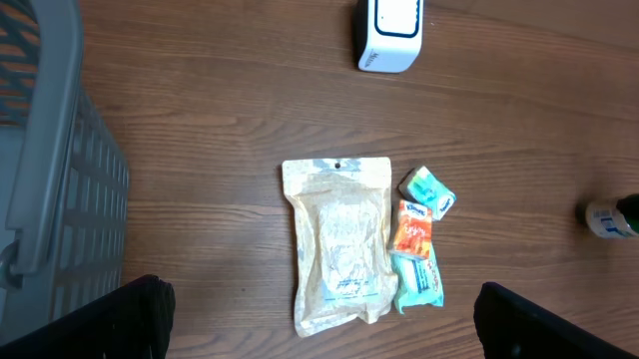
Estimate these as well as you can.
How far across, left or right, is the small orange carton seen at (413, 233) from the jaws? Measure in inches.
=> 5.0 inches right, approximately.
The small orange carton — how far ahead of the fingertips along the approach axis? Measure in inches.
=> I'd say 11.5 inches.
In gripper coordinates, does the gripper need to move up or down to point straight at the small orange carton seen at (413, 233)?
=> Move the gripper down.
